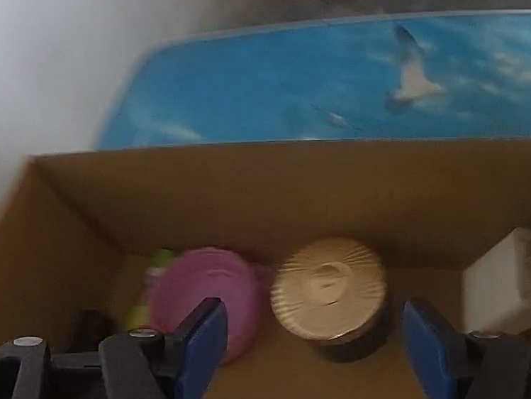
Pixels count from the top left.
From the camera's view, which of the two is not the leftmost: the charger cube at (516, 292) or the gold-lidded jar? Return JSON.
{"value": "the charger cube"}
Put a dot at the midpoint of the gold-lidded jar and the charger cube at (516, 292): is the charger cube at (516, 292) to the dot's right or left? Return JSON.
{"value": "right"}
